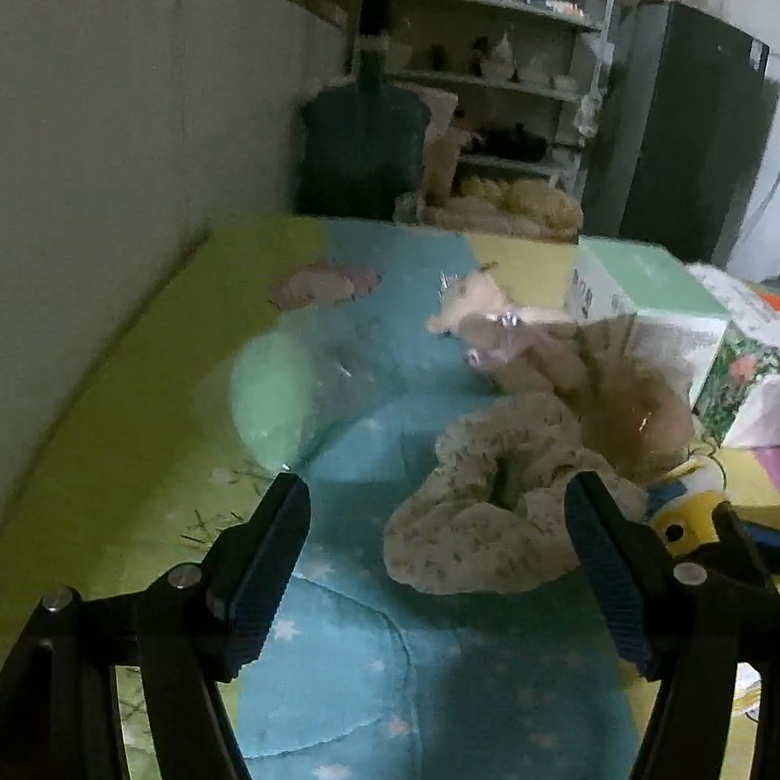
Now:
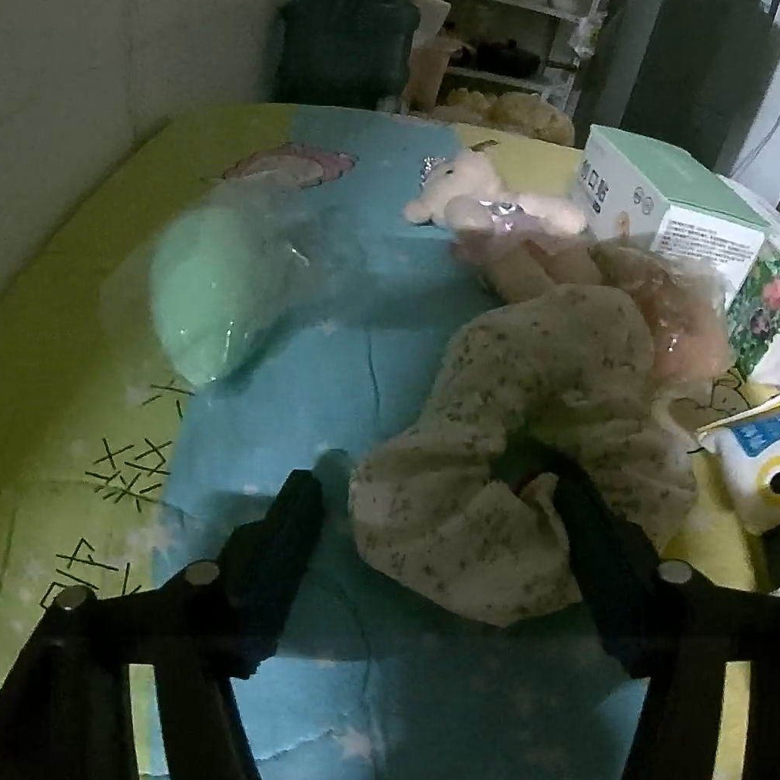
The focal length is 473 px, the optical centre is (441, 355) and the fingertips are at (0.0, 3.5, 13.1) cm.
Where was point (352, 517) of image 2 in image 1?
[384, 557]
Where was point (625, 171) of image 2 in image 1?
[605, 282]
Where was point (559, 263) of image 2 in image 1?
[553, 365]
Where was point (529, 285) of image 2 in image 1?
[529, 384]
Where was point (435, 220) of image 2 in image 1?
[452, 332]
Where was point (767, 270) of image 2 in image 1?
[731, 351]
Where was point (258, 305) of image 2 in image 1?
[317, 408]
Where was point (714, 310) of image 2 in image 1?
[679, 395]
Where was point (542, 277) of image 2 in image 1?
[539, 377]
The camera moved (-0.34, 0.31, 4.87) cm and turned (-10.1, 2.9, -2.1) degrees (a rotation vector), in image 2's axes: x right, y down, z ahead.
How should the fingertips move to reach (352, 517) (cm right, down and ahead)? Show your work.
Same point in image 1: (384, 557)
Lens distortion: too large to triangulate
Depth by eye ≈ 11.1 cm
Right of the camera ≈ -2.2 cm
Down from the camera ≈ 4.0 cm
Offset = (right, down, depth) - fingertips = (-2.2, 4.0, 11.1) - (0.0, 3.5, 13.1) = (-2.2, 0.5, -2.0) cm
Would closing now pinch that exact spot? maybe
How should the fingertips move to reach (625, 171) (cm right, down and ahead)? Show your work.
Same point in image 1: (605, 282)
Lens distortion: too large to triangulate
Depth by eye ≈ 18.8 cm
Right of the camera ≈ 8.2 cm
Down from the camera ≈ -8.2 cm
Offset = (right, down, depth) - fingertips = (8.2, -8.2, 18.8) - (0.0, 3.5, 13.1) = (8.2, -11.7, 5.7) cm
Would closing now pinch that exact spot? no
